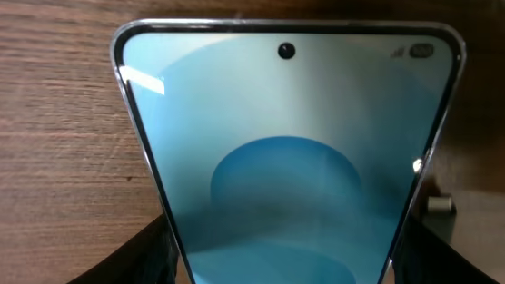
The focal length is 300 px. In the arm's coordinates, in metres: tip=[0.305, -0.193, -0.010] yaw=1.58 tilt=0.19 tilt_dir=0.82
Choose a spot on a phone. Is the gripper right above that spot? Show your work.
Phone: at (286, 110)
Spot straight below the gripper: (285, 228)
Gap right in the picture: about -0.002 m
Gap up in the picture: about 0.049 m
Picture right, in the arm's axes = (cos(yaw), sin(yaw)) = (cos(1.58), sin(1.58)) = (-0.009, 1.000)
Picture up, in the arm's axes = (-sin(yaw), cos(yaw)) = (-1.000, -0.009)
Move = gap right * picture right + gap up * picture up = -0.002 * (-0.009, 1.000) + 0.049 * (-1.000, -0.009) = (-0.049, -0.002) m
Target = tip + move = (0.305, -0.193) + (-0.049, -0.002) = (0.256, -0.195) m
Length of the move = sqrt((-0.049)^2 + (-0.002)^2) = 0.049 m
Lined up (within 0.02 m)? 0.049 >= 0.02, so no
